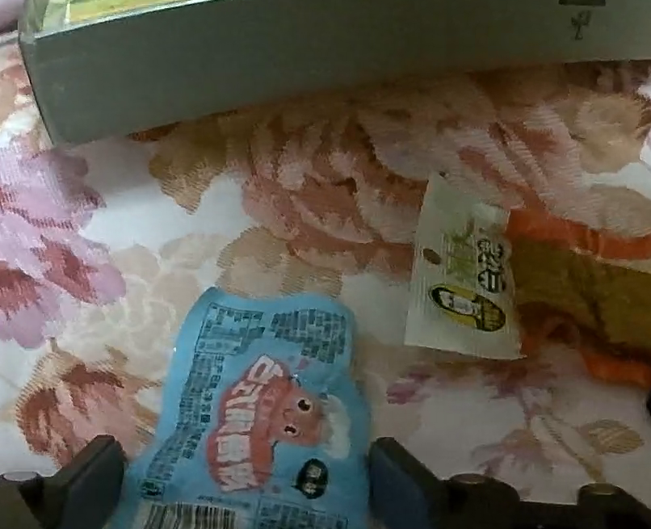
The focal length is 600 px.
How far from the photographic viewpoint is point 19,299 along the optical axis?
0.177 m

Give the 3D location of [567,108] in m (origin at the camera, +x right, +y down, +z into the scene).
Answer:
(0.105, -0.067, 0.240)

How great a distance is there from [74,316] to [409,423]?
4.38 inches

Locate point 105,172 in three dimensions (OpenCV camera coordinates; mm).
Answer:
(-76, -33, 199)

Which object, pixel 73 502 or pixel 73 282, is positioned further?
pixel 73 282

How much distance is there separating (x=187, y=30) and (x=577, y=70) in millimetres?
168

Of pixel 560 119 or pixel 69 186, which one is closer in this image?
pixel 69 186

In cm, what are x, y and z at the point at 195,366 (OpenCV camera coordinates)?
(-3.8, 3.0, 17.1)

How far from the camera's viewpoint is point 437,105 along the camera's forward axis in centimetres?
22.5

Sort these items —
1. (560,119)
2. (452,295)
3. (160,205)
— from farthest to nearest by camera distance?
(560,119)
(160,205)
(452,295)

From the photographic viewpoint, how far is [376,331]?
0.191m

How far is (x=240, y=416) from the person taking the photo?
156mm

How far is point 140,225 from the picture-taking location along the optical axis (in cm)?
20.4

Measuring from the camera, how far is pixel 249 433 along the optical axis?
0.499 ft

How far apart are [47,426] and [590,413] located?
16.1 centimetres

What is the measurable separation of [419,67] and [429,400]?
0.336ft

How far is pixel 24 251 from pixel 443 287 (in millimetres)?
140

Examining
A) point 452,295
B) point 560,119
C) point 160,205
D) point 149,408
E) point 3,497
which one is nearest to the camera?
point 3,497

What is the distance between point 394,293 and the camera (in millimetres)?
203

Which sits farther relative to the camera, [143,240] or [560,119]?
[560,119]

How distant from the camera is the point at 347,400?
162mm

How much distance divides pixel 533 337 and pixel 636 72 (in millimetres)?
149

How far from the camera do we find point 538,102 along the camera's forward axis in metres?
0.235
